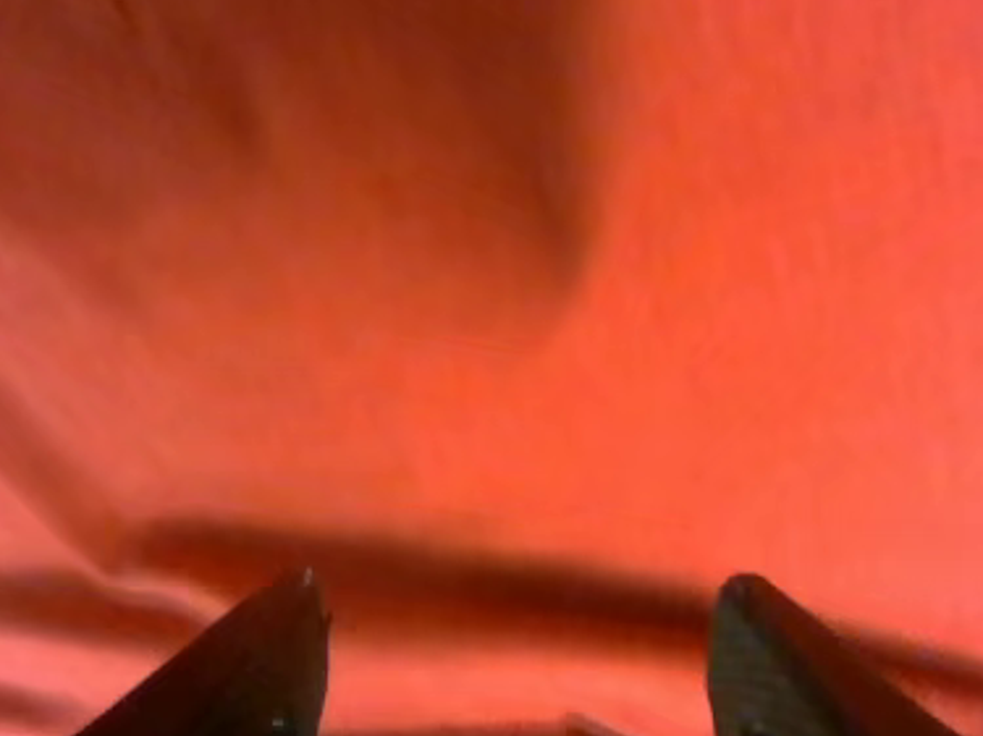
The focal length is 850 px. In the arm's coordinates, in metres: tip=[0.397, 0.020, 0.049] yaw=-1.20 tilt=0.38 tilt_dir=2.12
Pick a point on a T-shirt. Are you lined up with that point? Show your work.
T-shirt: at (557, 223)
Going straight down, the gripper lands at: (641, 363)
Gap right in the picture ≈ -0.015 m
Gap up in the picture ≈ 0.023 m
Picture right, in the arm's axes = (cos(yaw), sin(yaw)) = (cos(-1.20), sin(-1.20)) = (0.362, -0.932)
Picture up, in the arm's axes = (-sin(yaw), cos(yaw)) = (0.932, 0.362)
Move = gap right × picture right + gap up × picture up = -0.015 × (0.362, -0.932) + 0.023 × (0.932, 0.362) = (0.016, 0.022) m
Goal = tip + move = (0.397, 0.020) + (0.016, 0.022) = (0.413, 0.042) m
Length of the move = √(0.016² + 0.022²) = 0.027 m
Lined up (within 0.02 m)? 0.027 ≥ 0.02, so no
